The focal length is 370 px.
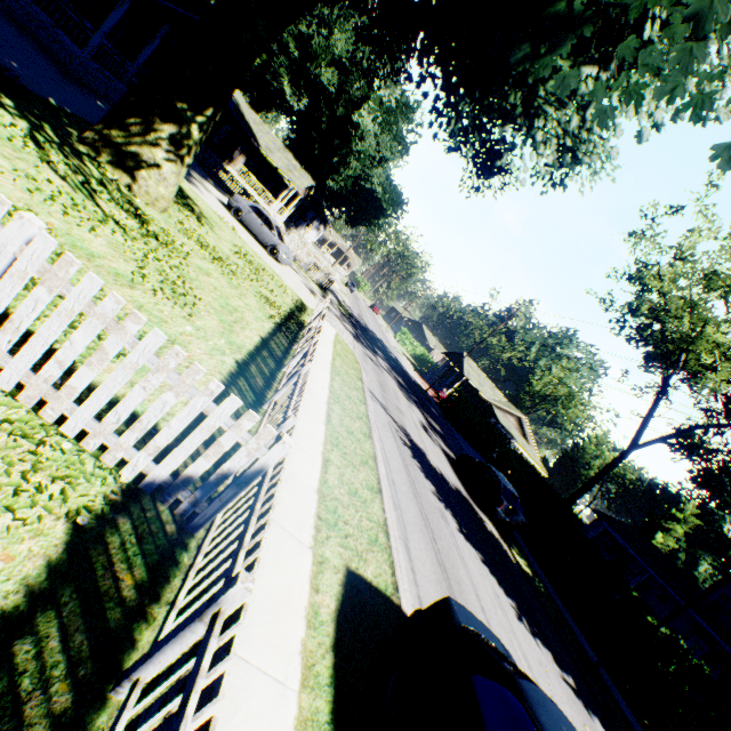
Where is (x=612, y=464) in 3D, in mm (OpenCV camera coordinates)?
(15424, 6162, 22797)

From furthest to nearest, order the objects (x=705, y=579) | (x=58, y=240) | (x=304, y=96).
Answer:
(x=705, y=579) → (x=304, y=96) → (x=58, y=240)

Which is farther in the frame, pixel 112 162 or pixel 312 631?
pixel 112 162

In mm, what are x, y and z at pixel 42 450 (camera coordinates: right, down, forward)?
(-2936, 774, 3326)

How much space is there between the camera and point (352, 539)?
615 centimetres

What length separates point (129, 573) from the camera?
314cm

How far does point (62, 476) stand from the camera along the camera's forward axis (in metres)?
3.23

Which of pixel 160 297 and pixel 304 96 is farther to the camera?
pixel 304 96

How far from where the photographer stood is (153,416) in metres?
3.53

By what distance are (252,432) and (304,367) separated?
156cm

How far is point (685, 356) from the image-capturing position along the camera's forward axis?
24172 millimetres

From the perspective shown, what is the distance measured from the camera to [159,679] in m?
2.33

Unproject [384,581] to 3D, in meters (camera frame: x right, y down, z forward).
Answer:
(0.31, 3.54, 5.98)

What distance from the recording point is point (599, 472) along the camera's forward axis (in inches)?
908

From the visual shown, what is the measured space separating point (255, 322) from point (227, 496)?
766 centimetres

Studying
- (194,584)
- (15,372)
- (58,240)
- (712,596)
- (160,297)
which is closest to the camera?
(194,584)

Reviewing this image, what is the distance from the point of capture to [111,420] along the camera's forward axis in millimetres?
3516

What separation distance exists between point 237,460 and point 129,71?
21608 mm

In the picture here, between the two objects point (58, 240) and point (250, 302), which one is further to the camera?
point (250, 302)

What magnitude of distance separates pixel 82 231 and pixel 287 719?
800cm

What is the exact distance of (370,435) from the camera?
11305 mm

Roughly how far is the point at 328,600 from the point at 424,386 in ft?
127

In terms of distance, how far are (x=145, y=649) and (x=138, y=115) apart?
12.7m
